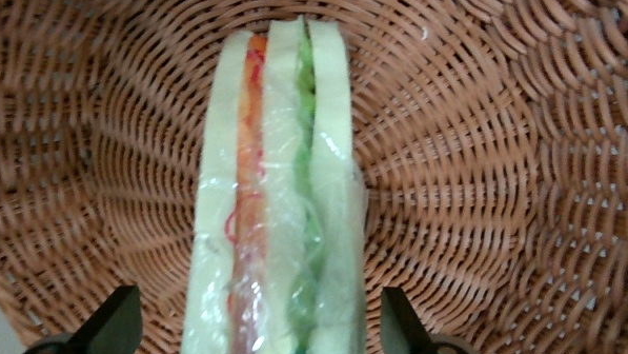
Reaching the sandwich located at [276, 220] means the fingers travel 1 cm to the right, 4 cm up and 4 cm back.
